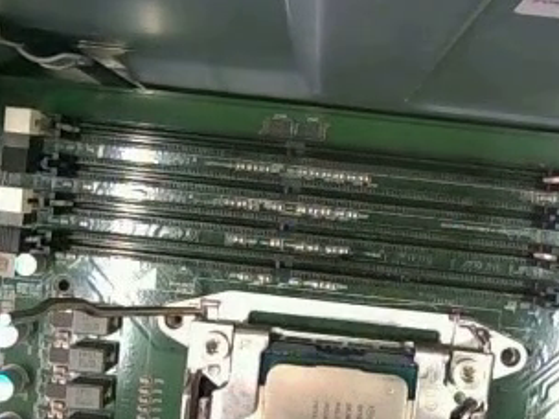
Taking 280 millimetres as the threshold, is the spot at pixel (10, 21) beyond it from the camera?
nope
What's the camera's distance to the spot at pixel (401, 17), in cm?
11.0 centimetres
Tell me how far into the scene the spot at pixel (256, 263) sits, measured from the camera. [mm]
204 millimetres
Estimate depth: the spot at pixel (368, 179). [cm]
20.2 centimetres
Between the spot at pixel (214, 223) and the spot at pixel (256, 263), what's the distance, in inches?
0.6 inches
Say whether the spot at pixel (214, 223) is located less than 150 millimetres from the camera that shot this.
nope
